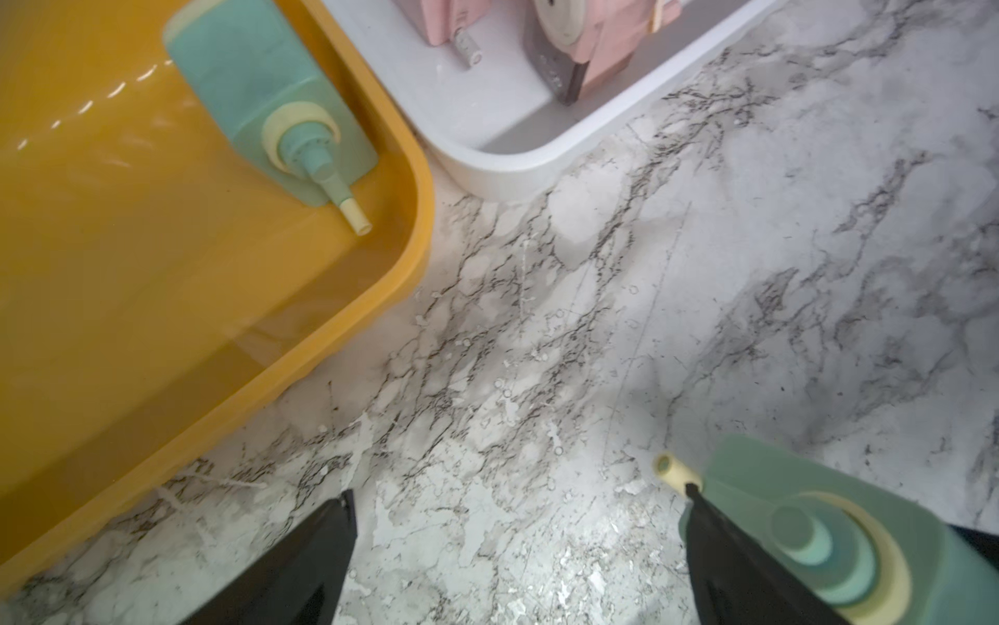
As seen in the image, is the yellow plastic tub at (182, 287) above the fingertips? yes
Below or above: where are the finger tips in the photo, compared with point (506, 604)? above
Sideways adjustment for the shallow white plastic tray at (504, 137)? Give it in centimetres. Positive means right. -0.4
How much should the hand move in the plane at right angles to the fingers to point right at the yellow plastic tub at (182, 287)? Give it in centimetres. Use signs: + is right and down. (-20.1, -0.7)
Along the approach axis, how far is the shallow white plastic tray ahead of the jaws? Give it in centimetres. 20.0
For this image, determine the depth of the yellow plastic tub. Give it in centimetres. 21.3
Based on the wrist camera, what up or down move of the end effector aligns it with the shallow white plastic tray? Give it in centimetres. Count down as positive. -8.3
